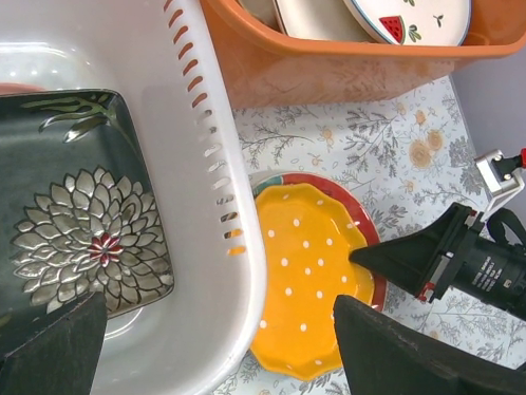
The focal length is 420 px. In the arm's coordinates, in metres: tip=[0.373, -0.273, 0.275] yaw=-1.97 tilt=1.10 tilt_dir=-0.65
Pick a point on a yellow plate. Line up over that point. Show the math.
Yellow plate: at (310, 232)
Where the gripper would land: (103, 312)
Offset right in the image ≈ 0.206 m
Offset up in the image ≈ 0.087 m
Image right, in the arm's axes = (cos(yaw), sin(yaw)) = (cos(-1.97), sin(-1.97)) = (-0.389, -0.921)
Image up, in the arm's axes = (-sin(yaw), cos(yaw)) = (0.921, -0.389)
Move = offset right * image right + offset up * image up = 0.206 * (-0.389, -0.921) + 0.087 * (0.921, -0.389) = (0.000, -0.224) m
Target = tip + move = (0.373, -0.273) + (0.000, -0.224) = (0.373, -0.497) m
Distance to move = sqrt(0.000^2 + (-0.224)^2) = 0.224 m
Lined up to begin with (within 0.02 m)? 0.224 >= 0.02, so no
